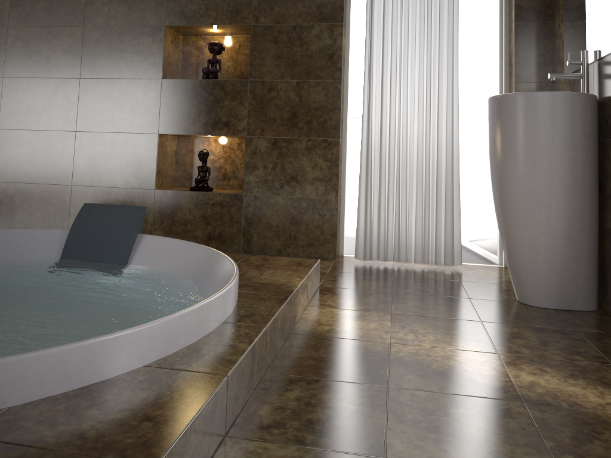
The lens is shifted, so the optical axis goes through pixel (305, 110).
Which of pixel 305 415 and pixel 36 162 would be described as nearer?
pixel 305 415

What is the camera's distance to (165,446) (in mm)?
824

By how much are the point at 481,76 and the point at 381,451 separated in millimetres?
2879

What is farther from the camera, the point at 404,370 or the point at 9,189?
the point at 9,189

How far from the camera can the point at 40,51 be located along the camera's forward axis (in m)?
3.54

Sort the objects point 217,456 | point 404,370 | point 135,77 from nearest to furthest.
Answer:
point 217,456, point 404,370, point 135,77

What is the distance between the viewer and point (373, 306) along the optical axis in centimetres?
210

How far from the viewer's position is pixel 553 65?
9.56ft

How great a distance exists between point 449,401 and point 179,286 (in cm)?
107

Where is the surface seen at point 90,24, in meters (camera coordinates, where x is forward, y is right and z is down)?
(3.49, -1.46, -0.58)

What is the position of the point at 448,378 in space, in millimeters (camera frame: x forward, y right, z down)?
(1418, 393, 739)

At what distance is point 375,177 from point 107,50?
1.95 metres

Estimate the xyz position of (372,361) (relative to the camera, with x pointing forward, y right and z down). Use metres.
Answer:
(1.52, 0.20, 0.74)

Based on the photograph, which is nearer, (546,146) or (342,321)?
(342,321)

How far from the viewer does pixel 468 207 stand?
3742 mm

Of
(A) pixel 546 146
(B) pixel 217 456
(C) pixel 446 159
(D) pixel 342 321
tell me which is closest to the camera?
(B) pixel 217 456

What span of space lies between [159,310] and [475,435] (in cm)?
100

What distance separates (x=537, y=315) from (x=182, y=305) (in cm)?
138

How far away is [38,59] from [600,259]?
3.50 m

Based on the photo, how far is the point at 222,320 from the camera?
144cm

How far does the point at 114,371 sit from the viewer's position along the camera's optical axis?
1.08 m

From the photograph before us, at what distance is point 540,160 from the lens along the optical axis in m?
2.11

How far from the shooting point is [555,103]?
2.11 m
